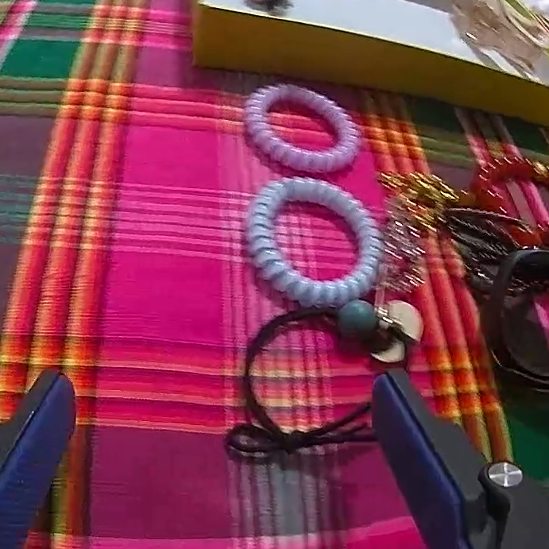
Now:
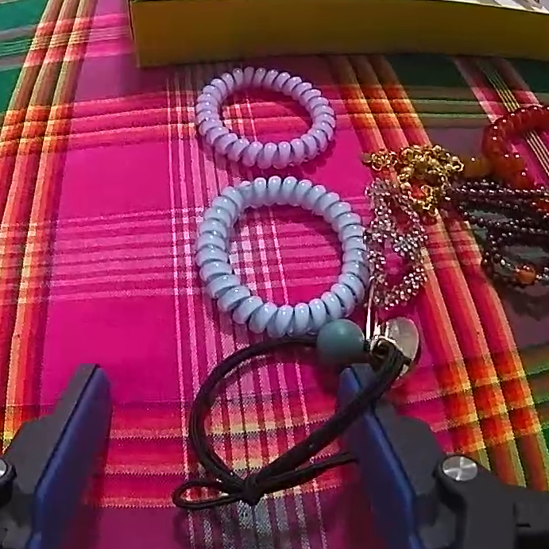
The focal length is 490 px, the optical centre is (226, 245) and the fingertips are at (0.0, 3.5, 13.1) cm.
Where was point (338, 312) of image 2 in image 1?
[357, 294]
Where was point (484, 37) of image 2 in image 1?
[484, 95]
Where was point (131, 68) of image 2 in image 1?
[186, 64]
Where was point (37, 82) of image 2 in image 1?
[98, 58]
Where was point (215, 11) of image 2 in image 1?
[267, 30]
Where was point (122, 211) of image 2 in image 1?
[178, 184]
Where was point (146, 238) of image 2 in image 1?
[199, 210]
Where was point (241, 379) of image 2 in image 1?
[277, 337]
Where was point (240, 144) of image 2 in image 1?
[283, 147]
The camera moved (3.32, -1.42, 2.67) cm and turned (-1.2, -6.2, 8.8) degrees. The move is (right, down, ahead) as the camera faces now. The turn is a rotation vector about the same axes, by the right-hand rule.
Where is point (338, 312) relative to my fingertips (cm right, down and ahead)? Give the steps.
Same point in image 1: (357, 294)
Lens distortion: small
With the camera's turn undone = (357, 294) rotated by (1.2, 6.2, -8.8) degrees = (421, 260)
Shift in x = 421 - 338 = 83 px
Pixels from centre = 421 - 226 = 195 px
Depth = (focal length * move right - pixels from centre * move ahead) / shift = (490 * 3.32 - 195 * 2.67) / 83 = (1626.8 - 520.65) / 83 = 1106.15 / 83 = 13.3 cm
Right of the camera = (x - centre x) * depth / focal length = (338 - 226) * 13.3 / 490 = 3.0 cm
Down from the camera = (y - centre y) * depth / focal length = (312 - 245) * 13.3 / 490 = 1.8 cm
Offset = (right, down, depth) - fingertips = (3.0, 1.8, 13.3) - (0.0, 3.5, 13.1) = (3.0, -1.7, 0.2) cm
Would closing now pinch that exact spot? maybe
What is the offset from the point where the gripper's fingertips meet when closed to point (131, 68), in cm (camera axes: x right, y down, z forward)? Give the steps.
Same point in image 1: (186, 64)
Lens distortion: large, but it has little effect on this depth
With the camera's turn undone = (186, 64) rotated by (1.2, 6.2, -8.8) degrees = (211, 58)
Shift in x = 211 - 131 = 80 px
Pixels from centre = 211 - 226 = -15 px
Depth = (focal length * move right - pixels from centre * move ahead) / shift = (490 * 3.32 - (-15) * 2.67) / 80 = (1626.8 - (-40.05)) / 80 = 1666.85 / 80 = 20.8 cm
Right of the camera ≈ -4.3 cm
Down from the camera ≈ -8.0 cm
Offset = (right, down, depth) - fingertips = (-4.3, -8.0, 20.8) - (0.0, 3.5, 13.1) = (-4.3, -11.5, 7.7) cm
Would closing now pinch that exact spot? no
